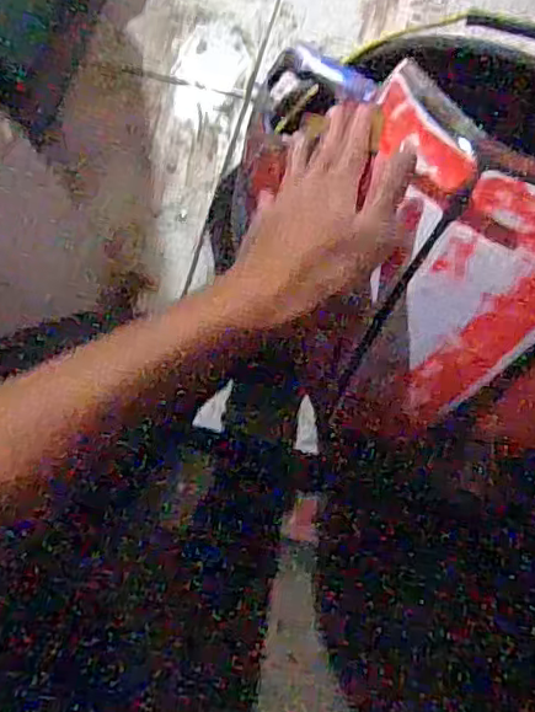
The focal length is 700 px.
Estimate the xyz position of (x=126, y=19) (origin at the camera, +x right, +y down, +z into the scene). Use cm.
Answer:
(-18.0, -42.9, 86.4)

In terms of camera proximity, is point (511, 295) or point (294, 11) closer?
point (511, 295)

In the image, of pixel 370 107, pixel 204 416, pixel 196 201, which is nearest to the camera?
pixel 204 416

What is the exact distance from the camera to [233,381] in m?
0.352

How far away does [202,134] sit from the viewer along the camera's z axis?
0.832m

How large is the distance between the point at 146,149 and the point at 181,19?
0.196 meters

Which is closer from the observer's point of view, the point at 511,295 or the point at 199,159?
the point at 511,295

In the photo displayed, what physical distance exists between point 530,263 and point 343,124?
155mm

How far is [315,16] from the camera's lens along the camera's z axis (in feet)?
2.835

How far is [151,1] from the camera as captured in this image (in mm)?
875

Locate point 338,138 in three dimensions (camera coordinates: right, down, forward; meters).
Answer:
(0.046, -0.141, 0.439)

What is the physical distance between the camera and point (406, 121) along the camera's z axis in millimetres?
422

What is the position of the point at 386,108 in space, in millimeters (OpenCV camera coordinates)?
(77, -159, 433)

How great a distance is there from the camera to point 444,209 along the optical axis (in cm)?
39.4

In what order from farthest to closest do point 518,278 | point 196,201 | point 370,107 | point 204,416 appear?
point 196,201 → point 370,107 → point 518,278 → point 204,416

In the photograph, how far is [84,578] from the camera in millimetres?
313

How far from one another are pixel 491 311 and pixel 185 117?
22.48 inches

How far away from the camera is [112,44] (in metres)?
0.852

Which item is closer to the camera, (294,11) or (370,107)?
(370,107)

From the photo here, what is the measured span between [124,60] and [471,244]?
62.6 centimetres

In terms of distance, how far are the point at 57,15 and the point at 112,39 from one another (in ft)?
1.412

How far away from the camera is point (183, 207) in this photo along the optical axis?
80.5 cm

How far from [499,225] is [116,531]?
0.254 meters
